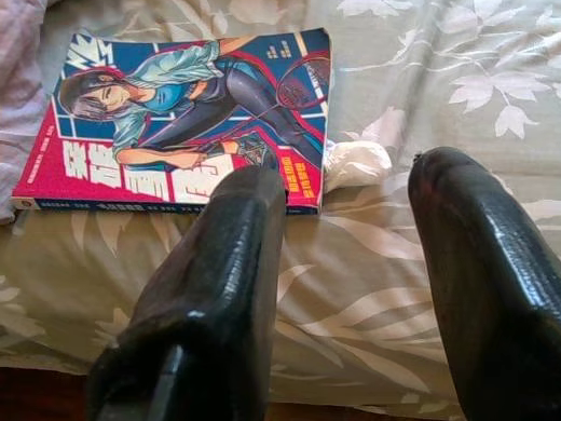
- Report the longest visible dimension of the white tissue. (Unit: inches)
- Around 1.7 inches
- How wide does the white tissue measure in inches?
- Around 1.1 inches
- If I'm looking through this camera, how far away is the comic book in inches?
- Around 12.3 inches
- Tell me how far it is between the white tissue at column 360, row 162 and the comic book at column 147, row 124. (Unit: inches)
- Around 6.3 inches
